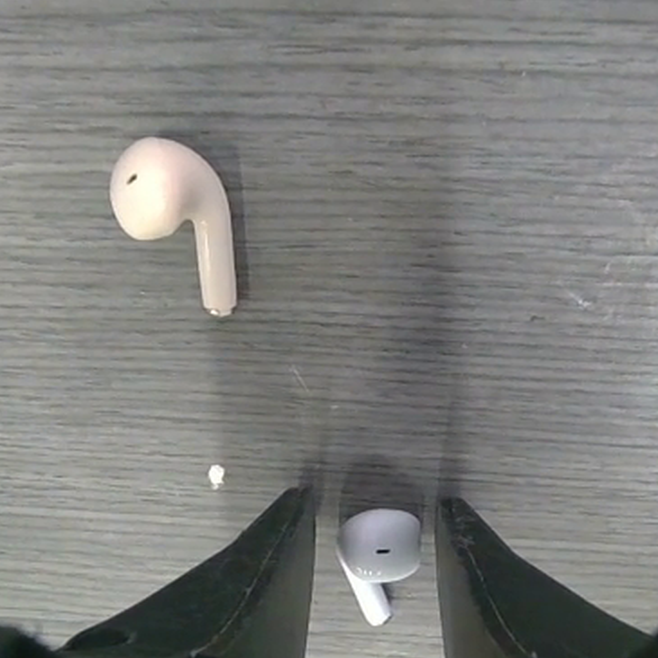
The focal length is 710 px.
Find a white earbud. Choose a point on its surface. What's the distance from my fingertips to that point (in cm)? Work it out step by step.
Where the fingertips would meet: pixel (371, 513), depth ≈ 14.9 cm
White earbud: pixel (163, 184), depth ≈ 11.2 cm
Ahead = object depth - fingertip depth = 11.2 - 14.9 = -3.7 cm
Right of the fingertips ≈ -3.2 cm
Down from the fingertips ≈ -5.7 cm
Distance = √(ahead² + right² + down²) = √((-3.7)² + (-3.2)² + (-5.7)²) = 7.5 cm
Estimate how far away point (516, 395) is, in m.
0.137
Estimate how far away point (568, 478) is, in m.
0.145
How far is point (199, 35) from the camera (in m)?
0.112
